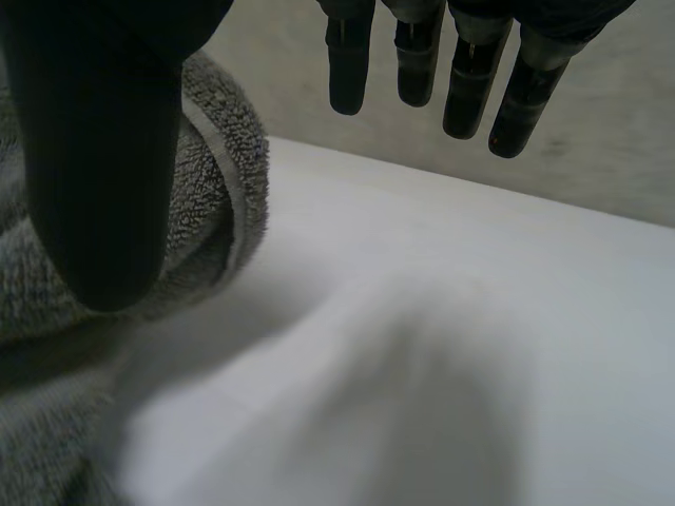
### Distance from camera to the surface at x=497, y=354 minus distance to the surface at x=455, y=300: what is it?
Approximately -5.1 cm.

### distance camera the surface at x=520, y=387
I'd say 30.9 cm.

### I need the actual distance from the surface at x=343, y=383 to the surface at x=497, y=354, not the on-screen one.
About 12.8 cm apart.

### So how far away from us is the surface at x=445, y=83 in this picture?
I'd say 61.6 cm.

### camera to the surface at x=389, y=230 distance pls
It's 49.0 cm away.

